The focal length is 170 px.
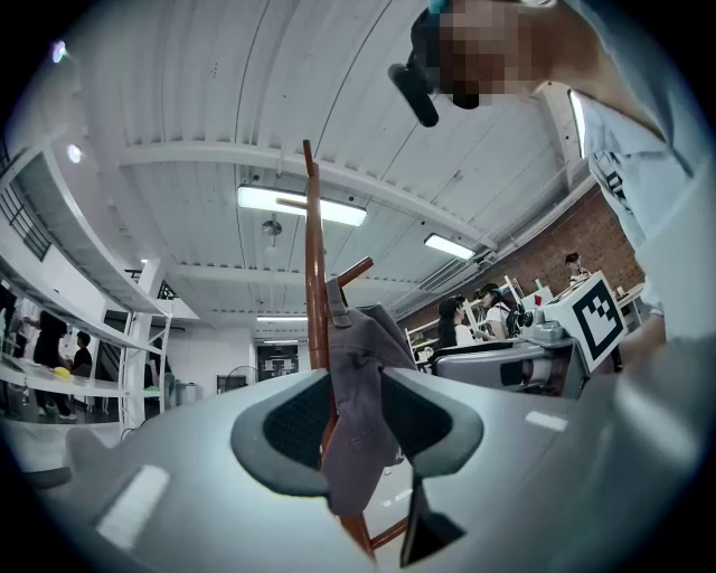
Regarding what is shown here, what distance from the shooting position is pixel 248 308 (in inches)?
152.10

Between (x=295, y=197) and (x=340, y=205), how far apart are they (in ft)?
1.34

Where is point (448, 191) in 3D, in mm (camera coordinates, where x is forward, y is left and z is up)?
(1910, -1188, 1234)

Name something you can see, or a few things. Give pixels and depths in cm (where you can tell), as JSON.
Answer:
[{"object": "rack pole", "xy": [314, 270], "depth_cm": 25.3}, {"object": "cap", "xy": [365, 413]}]

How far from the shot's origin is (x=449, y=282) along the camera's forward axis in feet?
12.83

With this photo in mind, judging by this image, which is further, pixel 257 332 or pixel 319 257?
pixel 257 332

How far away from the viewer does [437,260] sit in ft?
11.29

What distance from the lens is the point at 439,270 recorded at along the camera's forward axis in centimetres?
383.8

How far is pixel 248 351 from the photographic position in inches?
171.45

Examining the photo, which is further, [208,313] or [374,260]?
[208,313]

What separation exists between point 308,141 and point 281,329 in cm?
556.5

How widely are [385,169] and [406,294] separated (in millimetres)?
3185

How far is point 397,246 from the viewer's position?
2807mm

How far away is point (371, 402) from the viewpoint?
0.13 meters

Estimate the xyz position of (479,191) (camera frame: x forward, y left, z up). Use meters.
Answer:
(1.925, -1.733, 1.335)

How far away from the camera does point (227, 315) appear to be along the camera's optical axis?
382.4cm

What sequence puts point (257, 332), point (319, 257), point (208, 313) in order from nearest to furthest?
point (319, 257) < point (208, 313) < point (257, 332)

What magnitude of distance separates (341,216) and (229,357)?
515.3 centimetres
